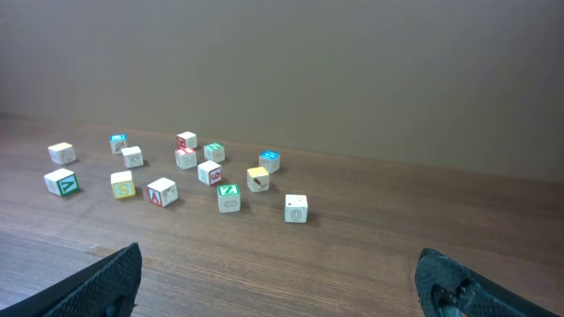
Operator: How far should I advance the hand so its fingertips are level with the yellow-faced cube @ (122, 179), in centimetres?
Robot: 31.3 cm.
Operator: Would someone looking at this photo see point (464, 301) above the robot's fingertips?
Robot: No.
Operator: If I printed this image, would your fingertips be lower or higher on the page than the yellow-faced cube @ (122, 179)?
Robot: Lower.
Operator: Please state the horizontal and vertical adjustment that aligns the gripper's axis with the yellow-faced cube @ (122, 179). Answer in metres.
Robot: 0.246 m left; 0.142 m down.
